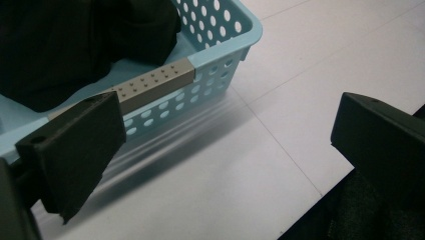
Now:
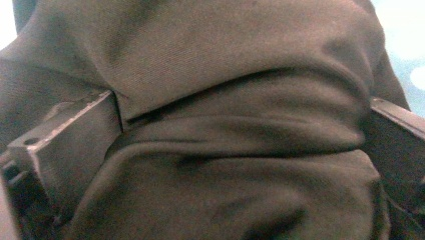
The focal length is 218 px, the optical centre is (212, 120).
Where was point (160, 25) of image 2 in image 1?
out of view
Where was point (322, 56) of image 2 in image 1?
out of view
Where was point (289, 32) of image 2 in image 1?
out of view
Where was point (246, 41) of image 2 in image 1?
out of view
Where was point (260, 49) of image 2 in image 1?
out of view
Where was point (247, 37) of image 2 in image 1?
out of view
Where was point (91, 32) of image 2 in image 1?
out of view
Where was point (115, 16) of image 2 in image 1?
out of view
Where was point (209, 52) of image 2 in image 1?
out of view
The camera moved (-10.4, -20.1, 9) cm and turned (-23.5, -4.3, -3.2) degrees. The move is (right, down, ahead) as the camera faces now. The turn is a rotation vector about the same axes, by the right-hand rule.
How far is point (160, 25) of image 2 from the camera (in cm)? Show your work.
Match in image 1: out of view, so can't triangulate
Depth by eye ≈ 7.4 cm
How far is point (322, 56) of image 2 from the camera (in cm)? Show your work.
Match in image 1: out of view, so can't triangulate
Depth by eye ≈ 6.8 cm
